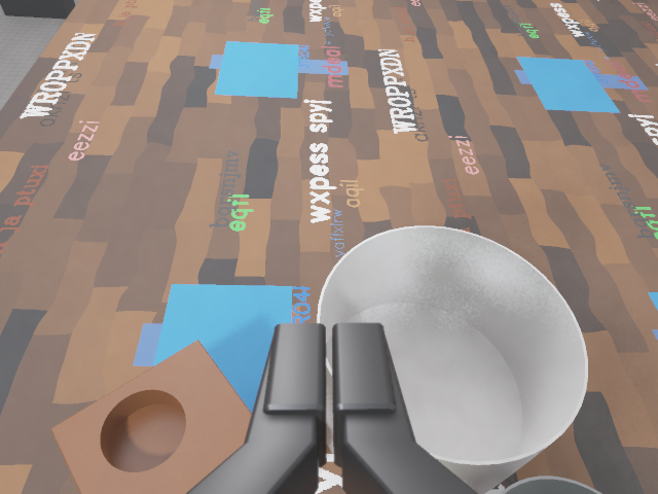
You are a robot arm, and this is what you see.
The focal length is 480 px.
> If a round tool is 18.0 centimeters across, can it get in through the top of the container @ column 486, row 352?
No.
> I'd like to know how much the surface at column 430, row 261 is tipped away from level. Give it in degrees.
89 degrees.
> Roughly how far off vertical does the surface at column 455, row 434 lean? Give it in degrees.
90 degrees.
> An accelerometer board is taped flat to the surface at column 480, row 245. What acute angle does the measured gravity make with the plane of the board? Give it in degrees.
0 degrees.
